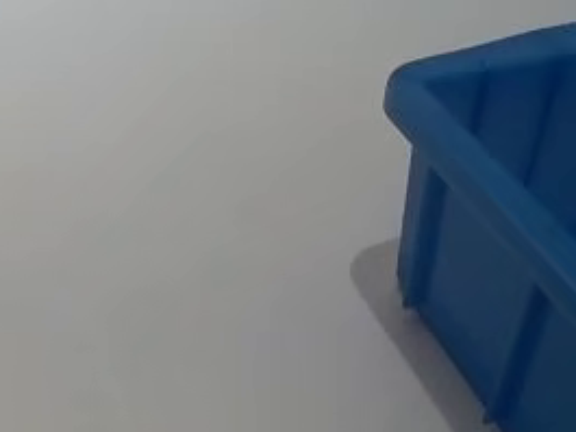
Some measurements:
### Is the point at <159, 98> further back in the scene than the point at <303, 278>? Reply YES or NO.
YES.

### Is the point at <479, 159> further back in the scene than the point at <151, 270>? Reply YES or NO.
NO.

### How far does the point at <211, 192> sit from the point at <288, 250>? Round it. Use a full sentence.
Taking depth into account, the point at <288, 250> and the point at <211, 192> are 4 centimeters apart.

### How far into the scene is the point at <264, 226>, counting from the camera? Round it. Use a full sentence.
The distance between the lens and the point at <264, 226> is 29 centimeters.

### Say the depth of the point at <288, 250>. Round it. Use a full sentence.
The distance from the camera to the point at <288, 250> is 28 centimeters.

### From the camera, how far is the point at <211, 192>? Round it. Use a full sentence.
Seen from the camera, the point at <211, 192> lies at a depth of 29 centimeters.

